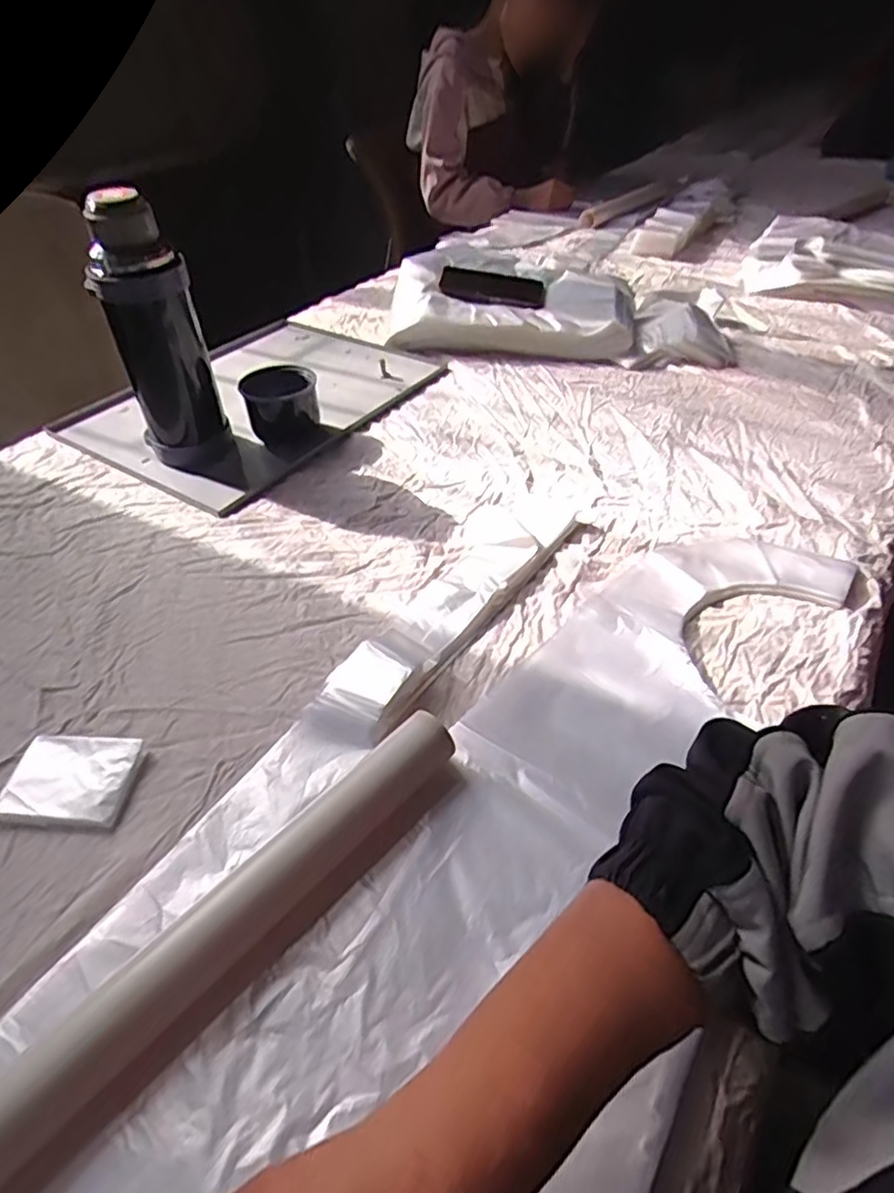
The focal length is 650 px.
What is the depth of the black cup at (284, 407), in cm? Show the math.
Endpoints: (278, 364), (278, 449)
Physical size ≈ 10.4 cm
Apparent size = 449 − 364 = 85 px
Depth = focal length × physical size ÷ apparent size = 650 × 10.4 ÷ 85 = 79.5 cm
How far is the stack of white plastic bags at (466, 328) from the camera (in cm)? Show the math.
Endpoints: (392, 295), (634, 311)
Physical size ≈ 38.5 cm
Apparent size = √((634 − 392)² + (311 − 295)²) = 243 px
Depth = focal length × physical size ÷ apparent size = 650 × 38.5 ÷ 243 = 103.0 cm
